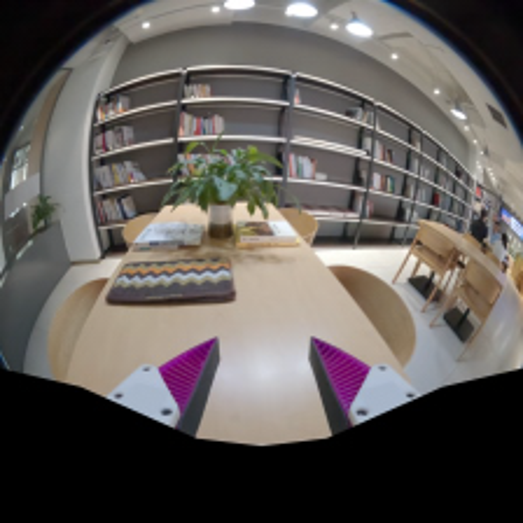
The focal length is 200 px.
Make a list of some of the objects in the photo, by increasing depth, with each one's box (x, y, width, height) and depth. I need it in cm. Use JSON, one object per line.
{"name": "wooden chair", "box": [329, 266, 87, 101], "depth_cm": 55.4}
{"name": "book", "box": [133, 222, 70, 28], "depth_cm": 70.2}
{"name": "book", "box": [236, 222, 63, 25], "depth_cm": 71.7}
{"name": "wooden chair", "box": [121, 212, 35, 35], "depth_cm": 100.8}
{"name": "wooden chair", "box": [278, 208, 40, 37], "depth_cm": 114.8}
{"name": "metal bookshelf", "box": [91, 65, 385, 182], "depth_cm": 206.1}

